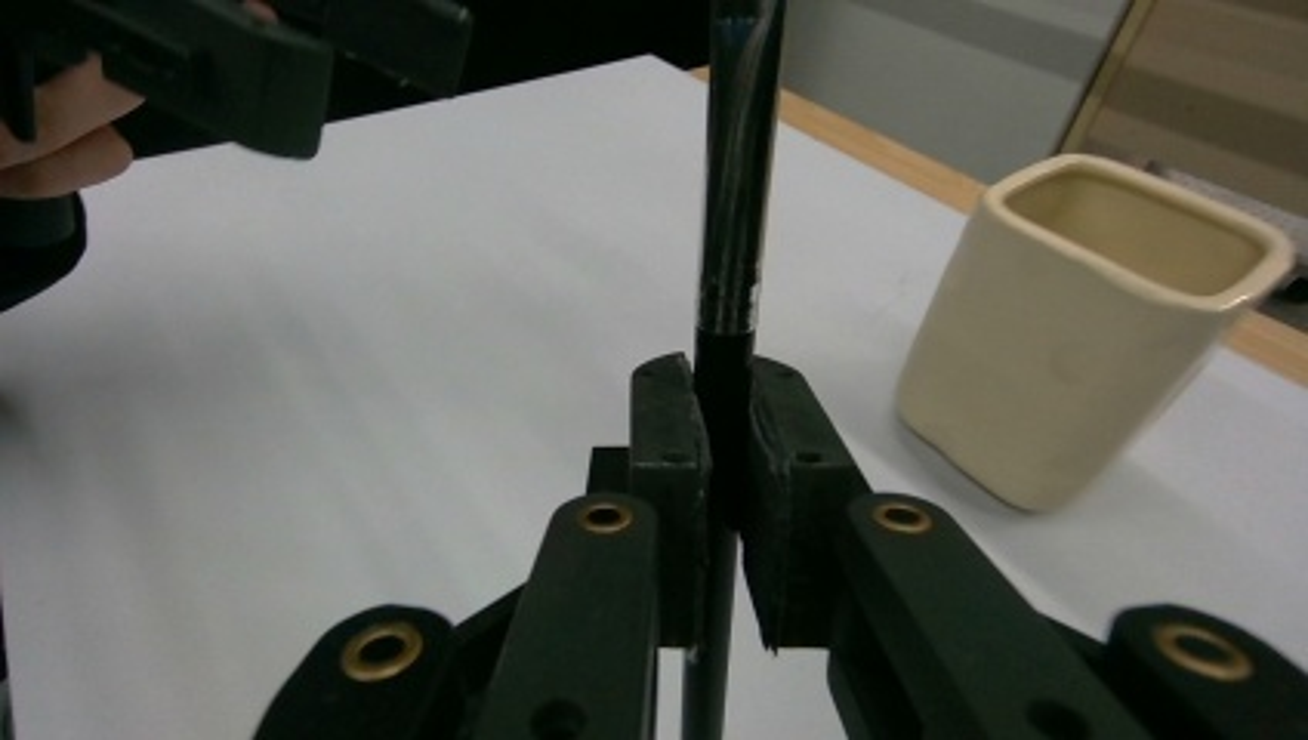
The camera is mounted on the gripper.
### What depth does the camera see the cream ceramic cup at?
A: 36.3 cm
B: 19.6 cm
B

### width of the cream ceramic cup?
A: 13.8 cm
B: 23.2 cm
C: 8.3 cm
C

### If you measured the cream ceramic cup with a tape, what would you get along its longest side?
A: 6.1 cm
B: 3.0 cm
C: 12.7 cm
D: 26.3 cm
C

